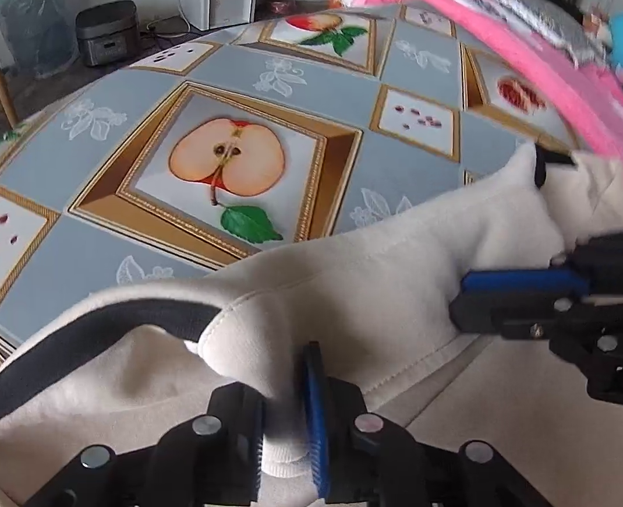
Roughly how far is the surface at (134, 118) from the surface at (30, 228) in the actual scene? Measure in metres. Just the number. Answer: 0.104
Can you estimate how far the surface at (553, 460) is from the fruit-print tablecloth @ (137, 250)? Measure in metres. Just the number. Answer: 0.238
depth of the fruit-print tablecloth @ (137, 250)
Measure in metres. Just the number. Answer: 0.160
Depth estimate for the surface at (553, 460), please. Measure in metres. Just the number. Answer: 0.131
